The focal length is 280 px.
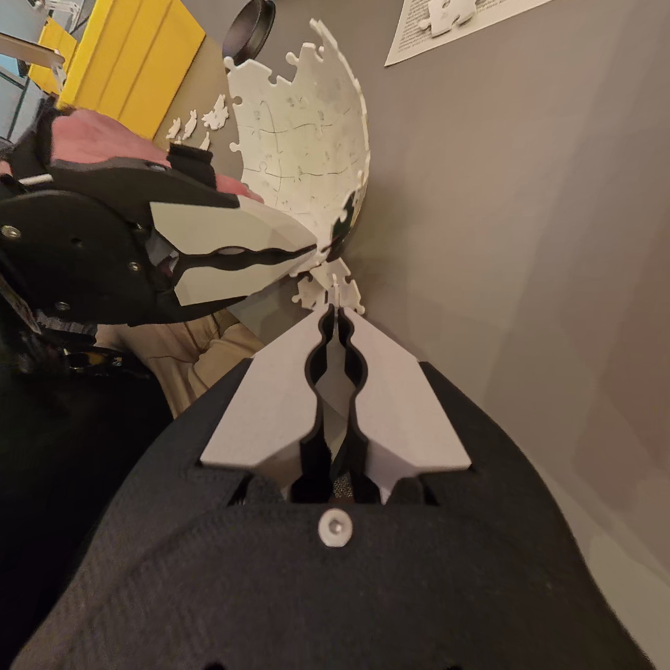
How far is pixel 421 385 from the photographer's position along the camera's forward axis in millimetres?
86

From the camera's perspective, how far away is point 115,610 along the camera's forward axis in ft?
0.13

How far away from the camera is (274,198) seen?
214 millimetres

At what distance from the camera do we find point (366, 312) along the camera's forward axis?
0.18m

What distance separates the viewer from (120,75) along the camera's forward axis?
1.356ft

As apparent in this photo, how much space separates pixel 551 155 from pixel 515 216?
0.03 m

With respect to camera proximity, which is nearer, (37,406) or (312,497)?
(312,497)

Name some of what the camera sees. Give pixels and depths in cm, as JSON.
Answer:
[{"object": "printed sheet", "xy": [409, 39], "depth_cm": 19.8}]

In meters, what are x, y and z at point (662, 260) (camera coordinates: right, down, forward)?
(0.123, -0.028, 0.105)

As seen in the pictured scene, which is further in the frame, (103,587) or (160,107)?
(160,107)

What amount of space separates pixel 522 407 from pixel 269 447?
0.11 meters

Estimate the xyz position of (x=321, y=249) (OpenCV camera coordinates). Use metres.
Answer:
(-0.009, -0.054, 0.179)

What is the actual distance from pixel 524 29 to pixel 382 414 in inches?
8.69

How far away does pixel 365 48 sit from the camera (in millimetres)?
222

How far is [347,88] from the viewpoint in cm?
13.8

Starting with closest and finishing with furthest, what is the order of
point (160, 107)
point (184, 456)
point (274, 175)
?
point (184, 456), point (274, 175), point (160, 107)

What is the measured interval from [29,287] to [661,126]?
28.3cm

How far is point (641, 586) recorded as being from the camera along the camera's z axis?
0.09m
